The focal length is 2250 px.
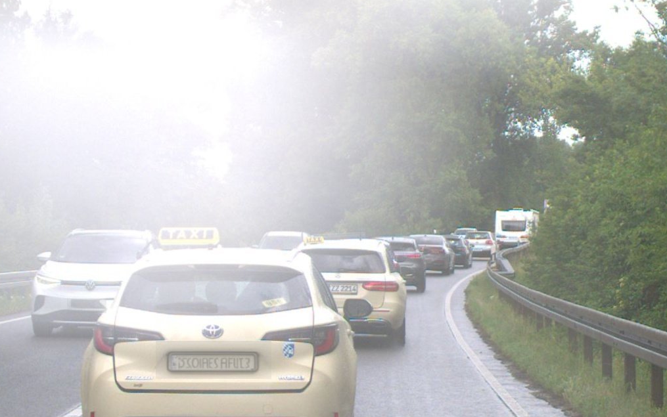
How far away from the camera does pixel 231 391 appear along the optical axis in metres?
13.2

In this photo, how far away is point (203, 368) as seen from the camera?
13.4 metres

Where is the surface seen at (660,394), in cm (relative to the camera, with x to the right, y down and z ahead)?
(308, 174, 2121)

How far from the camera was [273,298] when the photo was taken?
1429 cm

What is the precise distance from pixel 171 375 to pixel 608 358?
40.5ft

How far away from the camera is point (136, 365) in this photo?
13.5 meters

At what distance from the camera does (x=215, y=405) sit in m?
13.4

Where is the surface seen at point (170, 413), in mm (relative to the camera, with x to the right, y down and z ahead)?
(-971, 1217, 13402)

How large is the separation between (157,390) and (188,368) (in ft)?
0.75

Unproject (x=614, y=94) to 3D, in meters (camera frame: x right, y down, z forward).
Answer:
(8.65, -3.47, 69.55)

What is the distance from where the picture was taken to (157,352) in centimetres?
1347

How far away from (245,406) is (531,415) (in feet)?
21.0

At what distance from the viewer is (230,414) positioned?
13.4 metres

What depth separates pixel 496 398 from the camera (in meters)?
21.2

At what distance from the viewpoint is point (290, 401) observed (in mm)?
13390

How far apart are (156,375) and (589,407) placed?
713 cm
